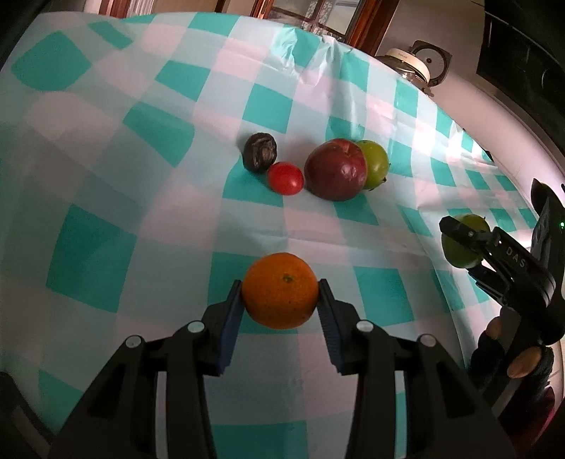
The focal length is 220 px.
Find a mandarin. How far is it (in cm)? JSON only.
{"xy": [280, 290], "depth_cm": 10.1}
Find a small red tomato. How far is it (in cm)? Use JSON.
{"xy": [285, 177], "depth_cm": 19.2}
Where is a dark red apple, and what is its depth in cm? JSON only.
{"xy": [335, 170], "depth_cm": 19.8}
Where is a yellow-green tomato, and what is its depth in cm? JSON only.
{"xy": [376, 163], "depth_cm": 22.9}
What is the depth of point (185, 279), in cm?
12.4
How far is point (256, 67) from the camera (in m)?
0.212
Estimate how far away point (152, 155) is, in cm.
11.8
